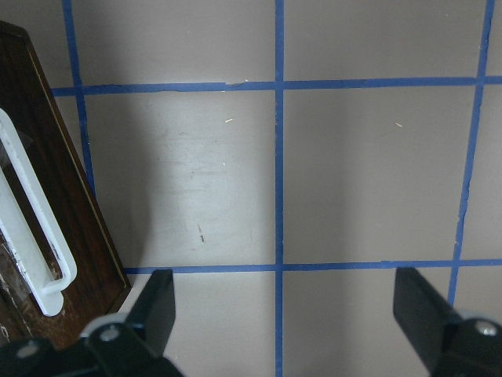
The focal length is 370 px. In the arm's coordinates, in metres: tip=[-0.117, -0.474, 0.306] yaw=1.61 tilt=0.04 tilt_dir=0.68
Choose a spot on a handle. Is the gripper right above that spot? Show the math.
Handle: pixel (32, 265)
Going straight down, the gripper lands at: (266, 161)
Gap right in the image ≈ -0.205 m
Gap up in the image ≈ -0.060 m
Image right, in the arm's axes = (cos(yaw), sin(yaw)) = (cos(1.61), sin(1.61)) = (-0.039, 0.999)
Image up, in the arm's axes = (-sin(yaw), cos(yaw)) = (-0.999, -0.039)
Move = gap right × image right + gap up × image up = -0.205 × (-0.039, 0.999) + (-0.060) × (-0.999, -0.039) = (0.068, -0.202) m
Goal = tip + move = (-0.117, -0.474) + (0.068, -0.202) = (-0.049, -0.676) m
Distance to move = √(0.068² + (-0.202)²) = 0.213 m
Lined up (within 0.02 m)? 0.213 ≥ 0.02, so no
